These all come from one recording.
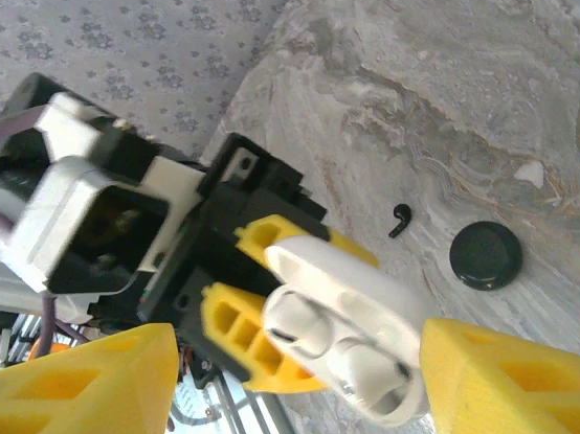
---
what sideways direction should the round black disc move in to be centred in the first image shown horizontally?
left
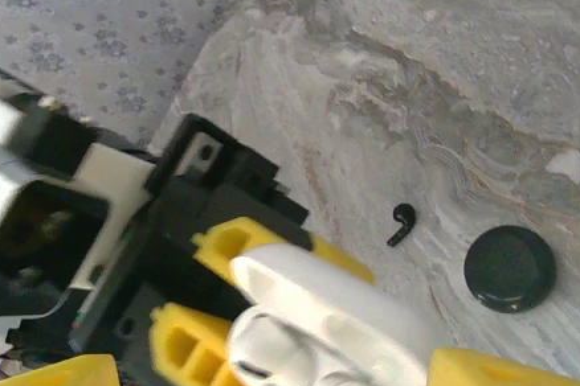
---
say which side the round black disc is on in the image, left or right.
right
